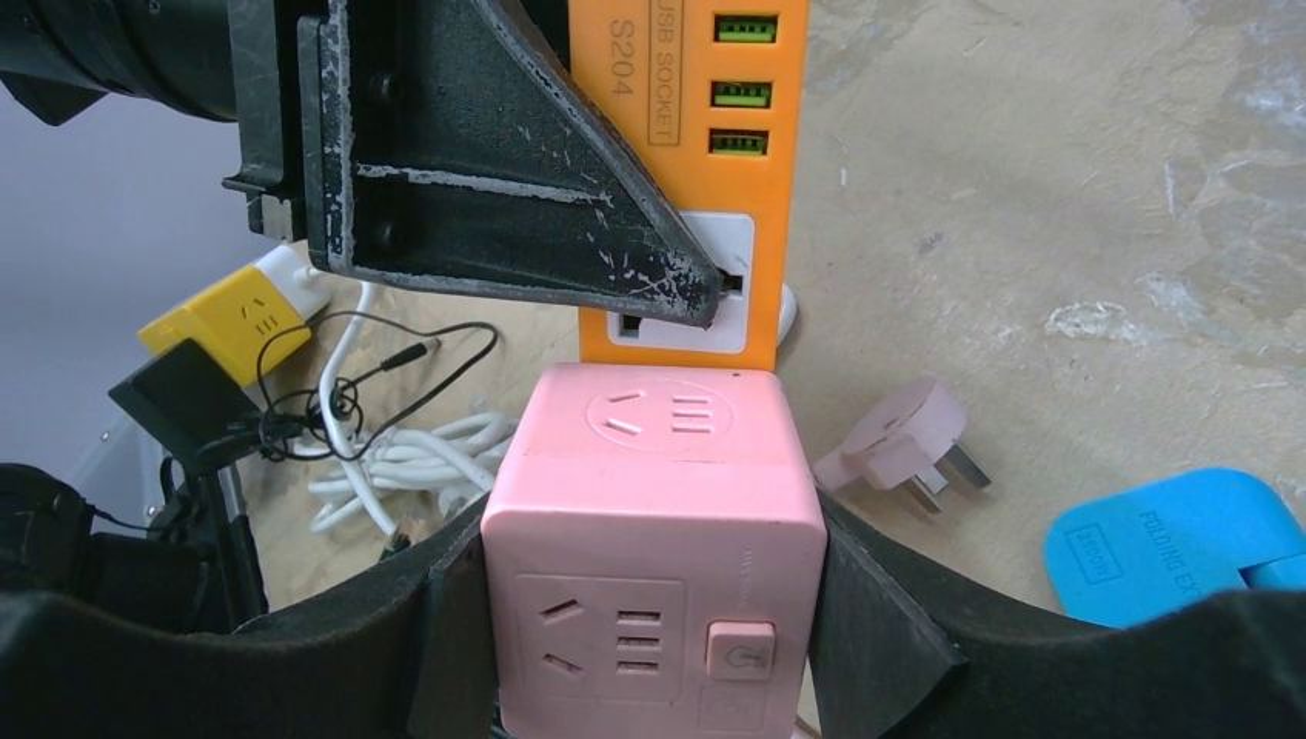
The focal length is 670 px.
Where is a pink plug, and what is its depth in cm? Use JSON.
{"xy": [904, 438], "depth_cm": 19.3}
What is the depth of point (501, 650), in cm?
11.0
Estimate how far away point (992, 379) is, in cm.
22.1
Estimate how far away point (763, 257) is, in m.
0.142
